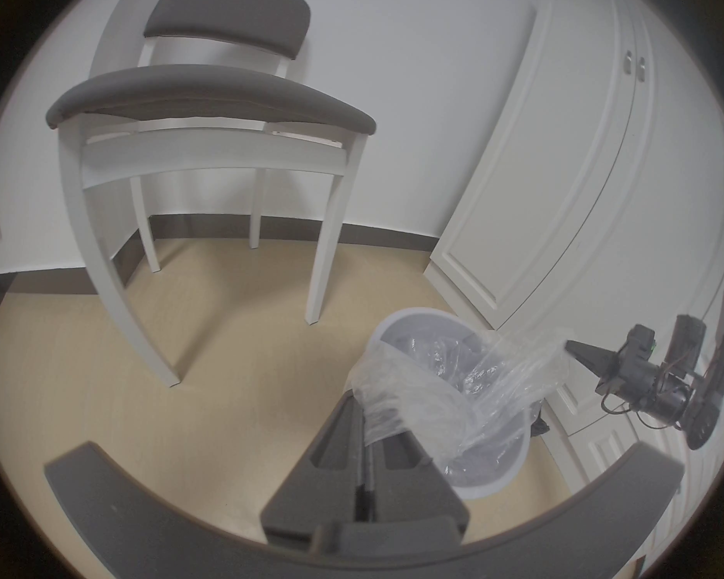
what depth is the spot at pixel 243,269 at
I'd say 55.1 cm.

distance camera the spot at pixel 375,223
Its depth is about 86.0 cm.

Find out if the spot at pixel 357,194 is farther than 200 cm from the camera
No.

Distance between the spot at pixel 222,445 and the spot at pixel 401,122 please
That's roughly 99.0 cm.

